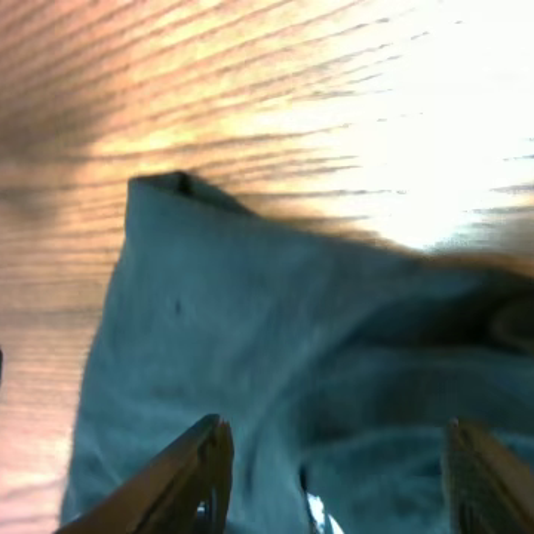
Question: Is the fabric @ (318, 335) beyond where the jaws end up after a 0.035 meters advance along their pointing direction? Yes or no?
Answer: Yes.

